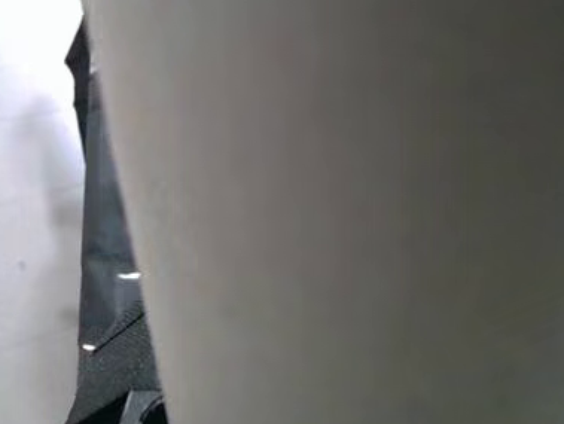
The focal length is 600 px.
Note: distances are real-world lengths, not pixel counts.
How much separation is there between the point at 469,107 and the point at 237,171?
18 millimetres

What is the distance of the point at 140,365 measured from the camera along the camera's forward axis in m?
0.072

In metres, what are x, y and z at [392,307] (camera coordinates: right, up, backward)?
(0.009, -0.008, -0.050)

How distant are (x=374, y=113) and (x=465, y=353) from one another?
23 mm

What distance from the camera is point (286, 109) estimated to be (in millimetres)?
44

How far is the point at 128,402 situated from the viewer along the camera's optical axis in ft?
0.223

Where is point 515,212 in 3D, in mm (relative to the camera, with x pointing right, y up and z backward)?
(18, 0, -45)

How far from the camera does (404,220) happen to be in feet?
0.152

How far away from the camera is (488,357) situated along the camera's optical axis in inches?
2.07

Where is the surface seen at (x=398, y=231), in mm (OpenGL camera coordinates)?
(9, -1, -47)

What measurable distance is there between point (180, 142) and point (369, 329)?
22 mm

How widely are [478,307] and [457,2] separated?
0.025 metres

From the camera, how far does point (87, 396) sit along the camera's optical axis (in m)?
0.071

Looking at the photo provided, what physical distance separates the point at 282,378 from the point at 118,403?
2.2 cm

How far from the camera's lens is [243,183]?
0.048 m

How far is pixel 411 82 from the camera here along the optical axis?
4.2 centimetres

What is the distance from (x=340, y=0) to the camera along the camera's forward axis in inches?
1.58
